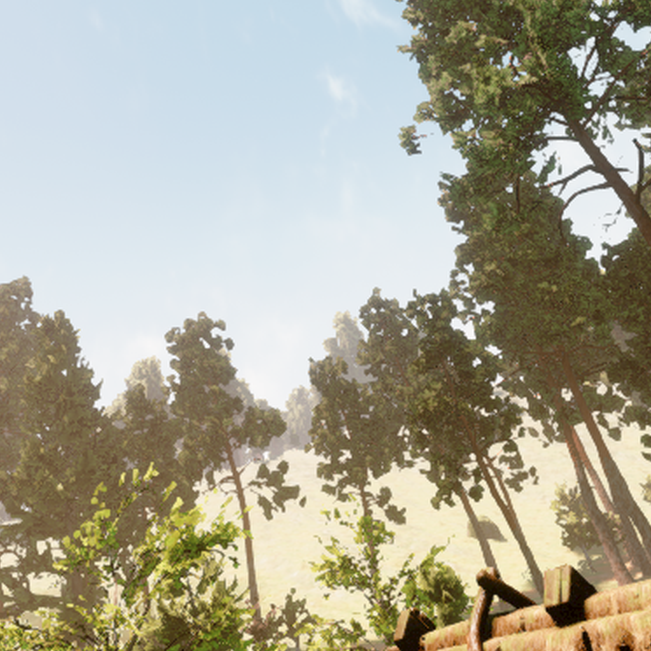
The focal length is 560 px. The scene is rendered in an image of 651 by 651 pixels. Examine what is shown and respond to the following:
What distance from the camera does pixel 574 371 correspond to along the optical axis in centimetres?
4756

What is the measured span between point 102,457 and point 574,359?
1608 inches

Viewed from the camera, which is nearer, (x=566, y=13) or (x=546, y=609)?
(x=546, y=609)

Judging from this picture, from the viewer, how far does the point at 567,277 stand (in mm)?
45559

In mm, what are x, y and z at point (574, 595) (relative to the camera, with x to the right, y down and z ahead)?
(2002, 2146, 4787)

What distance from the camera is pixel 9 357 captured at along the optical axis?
189ft

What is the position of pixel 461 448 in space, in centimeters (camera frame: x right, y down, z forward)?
(929, 827, 3981)

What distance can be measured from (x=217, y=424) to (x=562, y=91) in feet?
128

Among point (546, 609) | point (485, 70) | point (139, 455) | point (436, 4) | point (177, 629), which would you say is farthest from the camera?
point (139, 455)

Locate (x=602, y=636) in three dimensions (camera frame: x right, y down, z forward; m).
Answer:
(2.02, 2.25, 4.39)

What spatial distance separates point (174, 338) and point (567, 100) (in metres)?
41.0

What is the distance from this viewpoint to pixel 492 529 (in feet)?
247

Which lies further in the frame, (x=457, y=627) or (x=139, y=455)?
(x=139, y=455)

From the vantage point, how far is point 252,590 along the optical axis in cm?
4859

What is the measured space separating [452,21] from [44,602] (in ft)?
183

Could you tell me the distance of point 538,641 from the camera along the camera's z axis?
15.9 ft

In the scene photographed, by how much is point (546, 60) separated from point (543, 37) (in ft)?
6.32

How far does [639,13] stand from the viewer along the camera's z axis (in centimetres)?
3093

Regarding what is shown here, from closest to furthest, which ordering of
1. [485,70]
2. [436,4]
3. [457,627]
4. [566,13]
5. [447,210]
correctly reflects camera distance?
[457,627]
[566,13]
[485,70]
[436,4]
[447,210]

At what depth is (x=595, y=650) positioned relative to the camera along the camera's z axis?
172 inches

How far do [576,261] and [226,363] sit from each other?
30.9 m

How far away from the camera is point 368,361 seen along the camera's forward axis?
58602mm

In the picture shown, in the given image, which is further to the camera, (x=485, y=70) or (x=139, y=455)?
(x=139, y=455)
